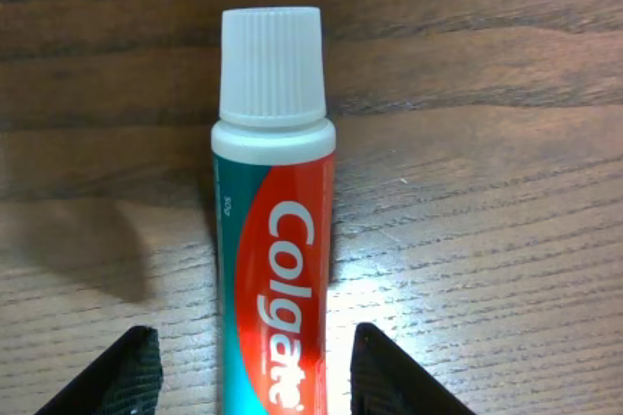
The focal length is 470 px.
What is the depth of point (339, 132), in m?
0.095
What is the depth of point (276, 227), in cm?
7.8
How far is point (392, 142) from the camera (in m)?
0.097
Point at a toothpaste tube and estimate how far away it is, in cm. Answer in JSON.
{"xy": [273, 134], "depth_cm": 7.4}
